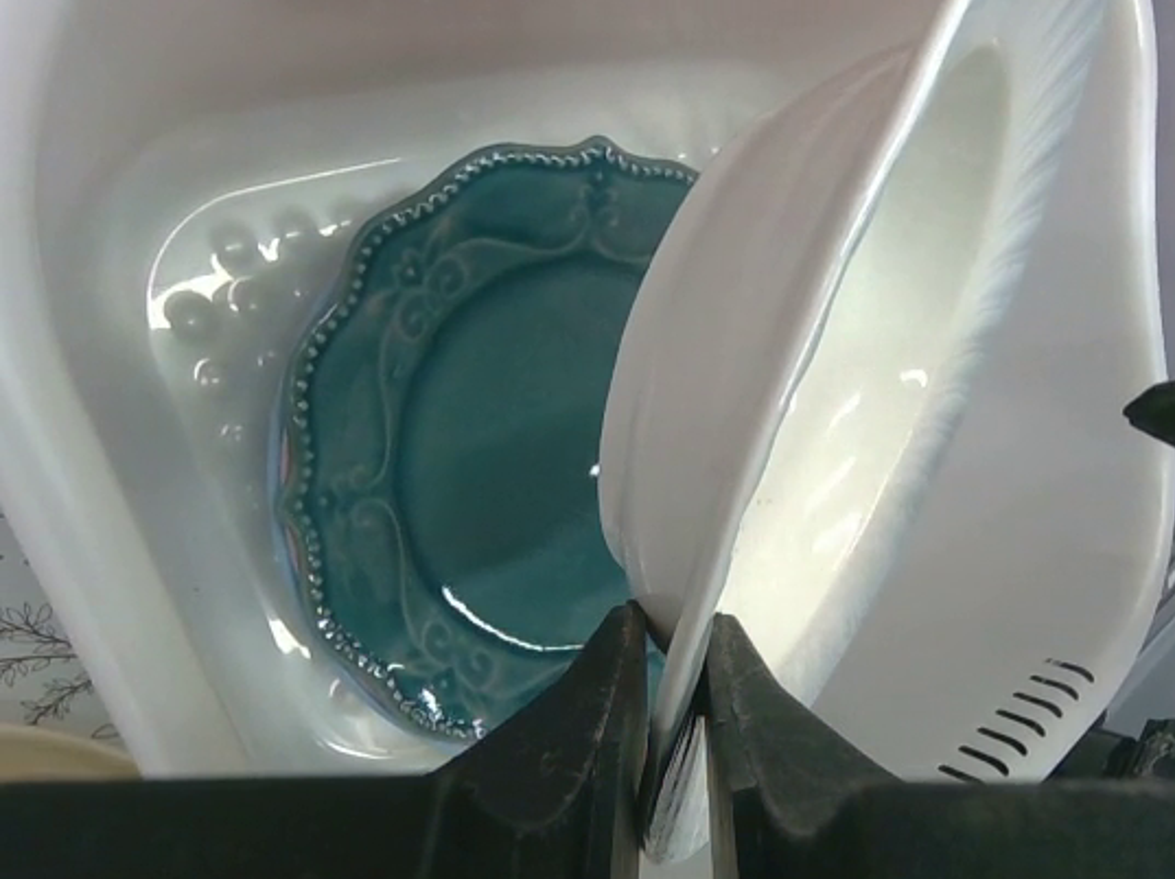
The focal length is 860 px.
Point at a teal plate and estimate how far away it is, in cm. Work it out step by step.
Location: (454, 567)
Endpoints: (419, 724), (510, 145)
Span in the image = √((510 - 419)² + (724 - 145)²) = 586 px
True span ≈ 17.5 cm
Depth = focal length · true span / span in the image = 860 · 17.5 / 586 = 25.7 cm
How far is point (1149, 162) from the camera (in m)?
0.302
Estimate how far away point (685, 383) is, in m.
0.131
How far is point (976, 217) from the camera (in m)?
0.197
